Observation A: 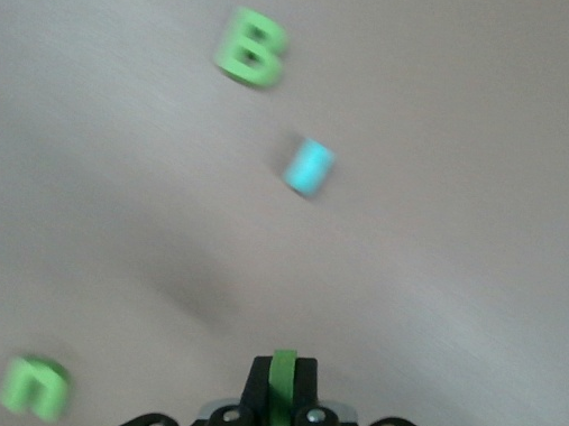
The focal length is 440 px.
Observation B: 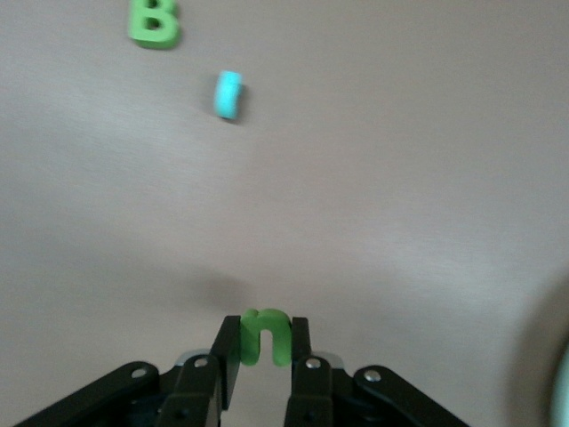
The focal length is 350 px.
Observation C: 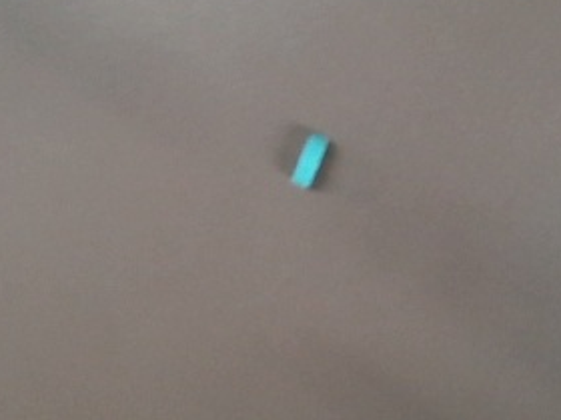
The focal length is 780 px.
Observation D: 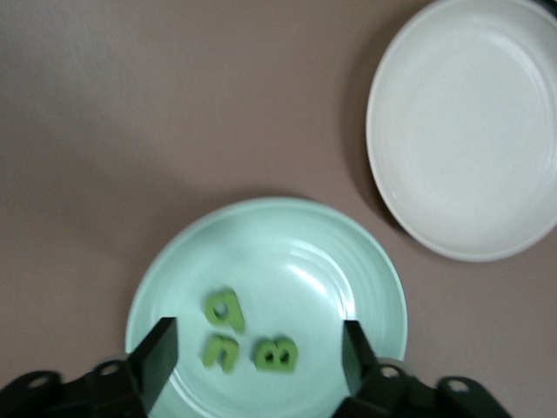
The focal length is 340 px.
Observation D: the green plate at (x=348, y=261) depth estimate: 256 millimeters.
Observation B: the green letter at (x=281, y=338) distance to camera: 155 millimeters.
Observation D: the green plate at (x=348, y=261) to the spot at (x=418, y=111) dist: 131 millimeters.
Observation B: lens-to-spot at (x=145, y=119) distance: 196 millimeters.
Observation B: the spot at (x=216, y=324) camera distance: 202 millimeters.
